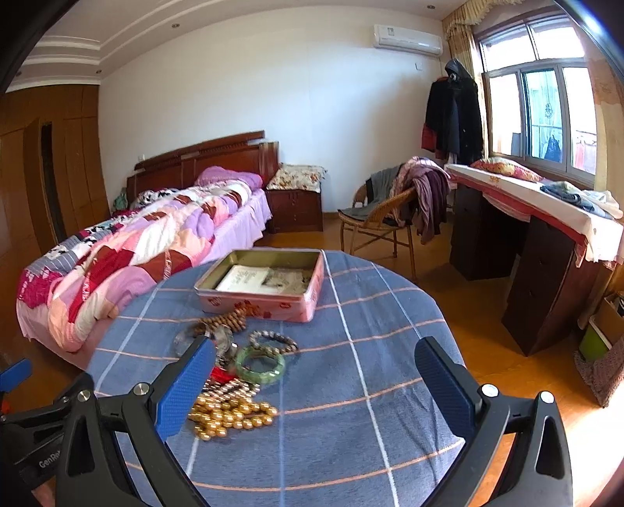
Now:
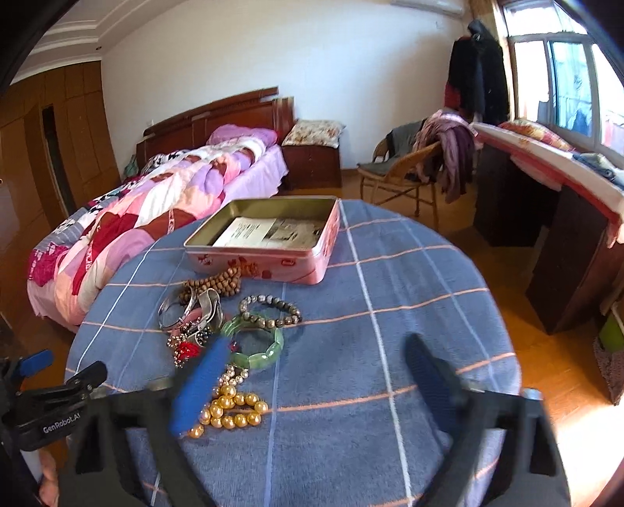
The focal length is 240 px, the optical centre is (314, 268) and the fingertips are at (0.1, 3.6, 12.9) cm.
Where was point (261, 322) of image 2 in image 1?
[268, 350]
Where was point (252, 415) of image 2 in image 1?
[265, 417]
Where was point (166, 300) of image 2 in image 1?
[181, 334]
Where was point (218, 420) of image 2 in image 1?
[239, 423]
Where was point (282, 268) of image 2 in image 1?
[279, 310]
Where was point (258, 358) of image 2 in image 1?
[268, 375]
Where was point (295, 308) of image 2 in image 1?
[292, 340]
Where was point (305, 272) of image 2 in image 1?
[298, 312]
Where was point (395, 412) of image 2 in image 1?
[371, 409]
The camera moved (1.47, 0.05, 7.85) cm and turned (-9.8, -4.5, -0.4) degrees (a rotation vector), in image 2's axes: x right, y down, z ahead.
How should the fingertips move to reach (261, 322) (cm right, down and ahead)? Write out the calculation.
Match in image 1: (268, 350)
Lens distortion: small
Corrected for the turn = (268, 350) rotated by (9.8, 4.5, 0.4) degrees = (288, 305)
Shift in x = 288 - 261 = 27 px
Pixels from centre = 288 - 314 = -26 px
Depth = (focal length * move right - pixels from centre * move ahead) / shift = (240 * 1.47 - (-26) * 7.85) / 27 = (352.8 - (-204.1)) / 27 = 556.9 / 27 = 20.6 cm
Right of the camera: about -4.8 cm
Down from the camera: about 4.8 cm
Offset = (right, down, depth) - fingertips = (-4.8, 4.8, 20.6) - (0.1, 3.6, 12.9) = (-4.9, 1.2, 7.7) cm
Is that point where the fingertips would close? no
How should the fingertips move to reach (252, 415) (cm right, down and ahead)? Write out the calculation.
Match in image 1: (265, 417)
Lens distortion: too large to triangulate
Depth by eye: about 15.5 cm
Right of the camera: about -4.8 cm
Down from the camera: about 11.3 cm
Offset = (right, down, depth) - fingertips = (-4.8, 11.3, 15.5) - (0.1, 3.6, 12.9) = (-4.9, 7.7, 2.6) cm
Is that point where the fingertips would close? no
